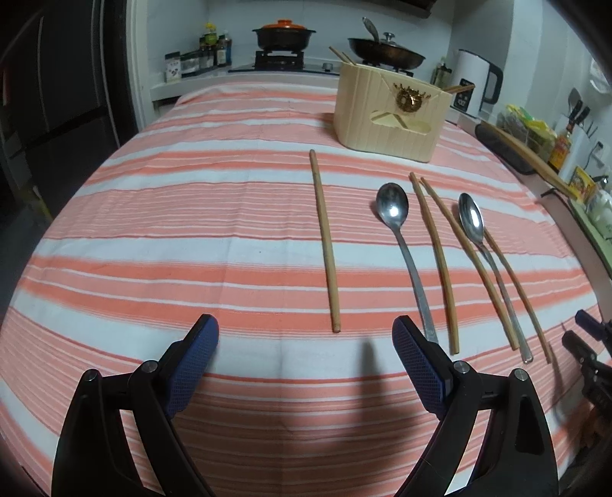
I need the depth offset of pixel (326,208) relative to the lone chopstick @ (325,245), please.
About 3.0 centimeters.
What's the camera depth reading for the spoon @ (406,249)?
About 17.9 centimeters.
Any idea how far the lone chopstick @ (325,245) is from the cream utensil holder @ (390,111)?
About 21.2 centimeters.
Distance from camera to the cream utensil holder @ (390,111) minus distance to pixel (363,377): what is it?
About 13.3 centimeters.
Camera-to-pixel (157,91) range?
About 48.2 centimeters.
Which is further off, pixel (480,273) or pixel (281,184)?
Pixel (281,184).
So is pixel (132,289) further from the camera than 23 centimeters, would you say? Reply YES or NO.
NO.
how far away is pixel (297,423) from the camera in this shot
About 9.5 centimeters.
